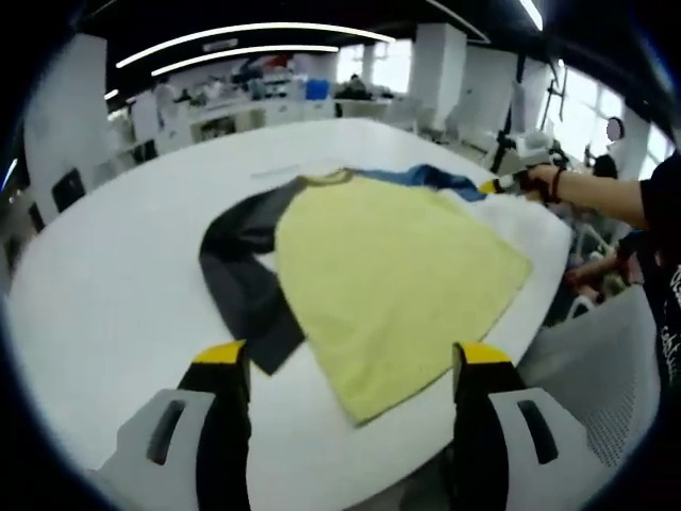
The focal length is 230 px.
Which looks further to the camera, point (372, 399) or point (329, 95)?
point (329, 95)

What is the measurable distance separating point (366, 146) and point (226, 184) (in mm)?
457

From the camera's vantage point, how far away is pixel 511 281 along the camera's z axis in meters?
0.271

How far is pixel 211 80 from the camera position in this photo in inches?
140.45

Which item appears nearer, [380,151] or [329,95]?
[380,151]

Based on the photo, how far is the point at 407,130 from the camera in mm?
2427

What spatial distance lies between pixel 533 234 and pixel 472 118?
15.702ft

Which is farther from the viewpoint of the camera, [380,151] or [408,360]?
[380,151]

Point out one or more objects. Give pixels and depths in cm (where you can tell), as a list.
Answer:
- white oval table (118, 266)
- dark grey sleeve (250, 287): 23.6 cm
- soft cloth garment (394, 277): 27.0 cm

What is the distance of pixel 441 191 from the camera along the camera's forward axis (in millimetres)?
475

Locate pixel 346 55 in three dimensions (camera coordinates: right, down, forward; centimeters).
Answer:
(-6.7, -499.6, 425.0)

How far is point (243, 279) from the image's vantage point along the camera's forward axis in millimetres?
243

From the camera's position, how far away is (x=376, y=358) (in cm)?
19.3

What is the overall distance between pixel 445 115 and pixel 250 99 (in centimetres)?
441.8

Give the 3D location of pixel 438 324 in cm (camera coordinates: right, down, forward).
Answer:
(9.7, 8.1, 22.2)

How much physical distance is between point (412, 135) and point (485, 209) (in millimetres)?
628

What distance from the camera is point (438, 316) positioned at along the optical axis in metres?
0.229

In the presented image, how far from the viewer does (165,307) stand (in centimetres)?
20.7
